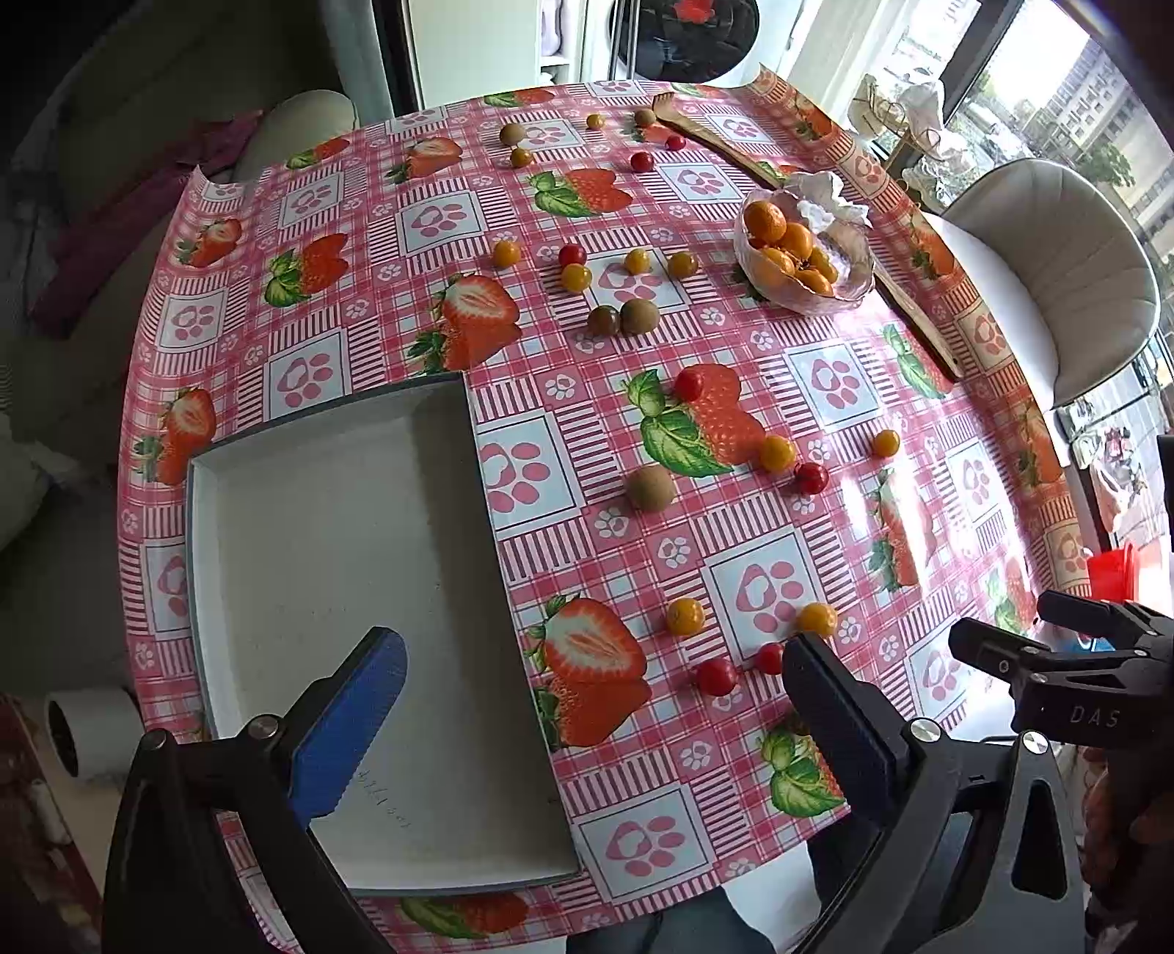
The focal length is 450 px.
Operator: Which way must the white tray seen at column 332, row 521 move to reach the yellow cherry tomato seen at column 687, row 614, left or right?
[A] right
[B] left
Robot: A
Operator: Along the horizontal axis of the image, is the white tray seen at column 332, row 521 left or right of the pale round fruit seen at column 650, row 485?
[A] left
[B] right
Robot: A
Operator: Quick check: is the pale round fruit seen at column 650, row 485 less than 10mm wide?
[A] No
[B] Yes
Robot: A
